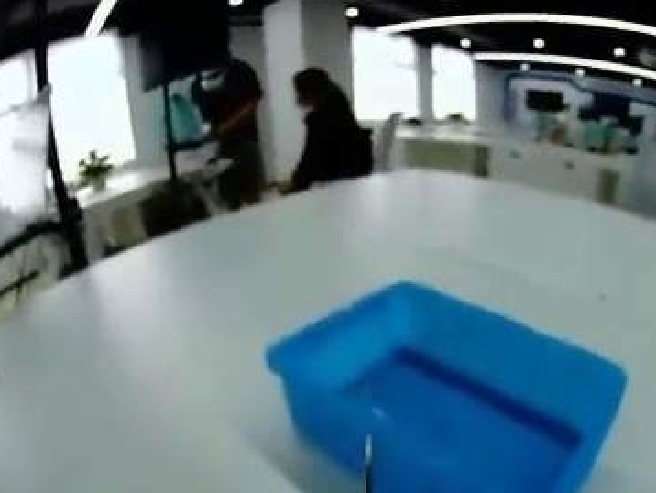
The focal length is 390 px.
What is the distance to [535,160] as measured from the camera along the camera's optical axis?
7.252 ft

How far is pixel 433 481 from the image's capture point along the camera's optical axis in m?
0.133

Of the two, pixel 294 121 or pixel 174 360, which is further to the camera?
pixel 294 121

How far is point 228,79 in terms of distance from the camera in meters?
2.337

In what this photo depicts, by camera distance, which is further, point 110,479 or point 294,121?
point 294,121

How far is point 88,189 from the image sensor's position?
8.189 ft

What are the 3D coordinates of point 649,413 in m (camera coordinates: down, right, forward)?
(0.101, 0.226, 0.184)

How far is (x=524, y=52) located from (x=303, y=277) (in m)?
5.876

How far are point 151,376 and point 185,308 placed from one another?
11.8cm

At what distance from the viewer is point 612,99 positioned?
3.720 m

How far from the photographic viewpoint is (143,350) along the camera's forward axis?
0.326 metres

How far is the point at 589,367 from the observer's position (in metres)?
0.172

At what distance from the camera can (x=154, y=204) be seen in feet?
7.997

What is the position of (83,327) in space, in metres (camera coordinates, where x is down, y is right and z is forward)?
(0.077, -0.296, 0.395)

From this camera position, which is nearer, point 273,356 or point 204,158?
point 273,356

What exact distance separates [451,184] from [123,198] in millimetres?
1637

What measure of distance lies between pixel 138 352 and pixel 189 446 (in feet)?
0.483

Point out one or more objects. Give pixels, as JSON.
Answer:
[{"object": "tweezers", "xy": [367, 492]}]
